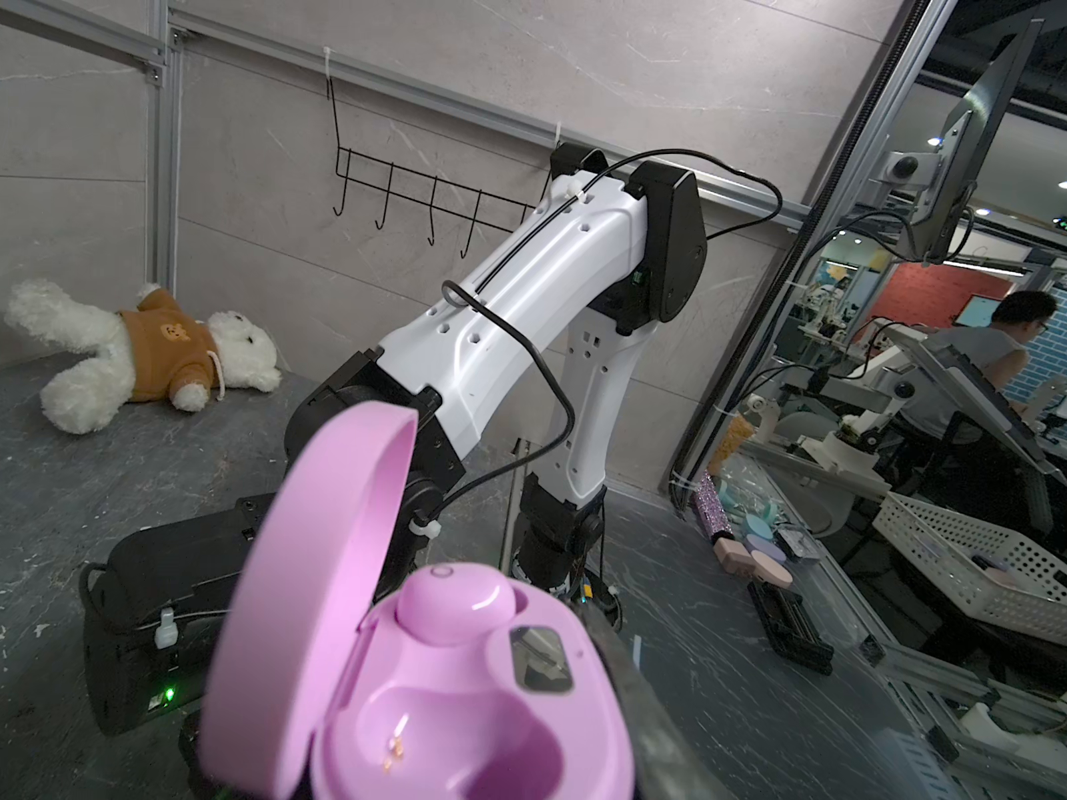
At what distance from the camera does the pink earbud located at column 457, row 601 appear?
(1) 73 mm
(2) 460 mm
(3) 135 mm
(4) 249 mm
1
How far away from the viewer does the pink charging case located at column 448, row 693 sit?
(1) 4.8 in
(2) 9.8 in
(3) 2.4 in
3
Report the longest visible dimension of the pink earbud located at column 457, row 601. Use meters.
0.020 m
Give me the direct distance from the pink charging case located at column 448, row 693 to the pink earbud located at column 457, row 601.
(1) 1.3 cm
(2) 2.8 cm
1
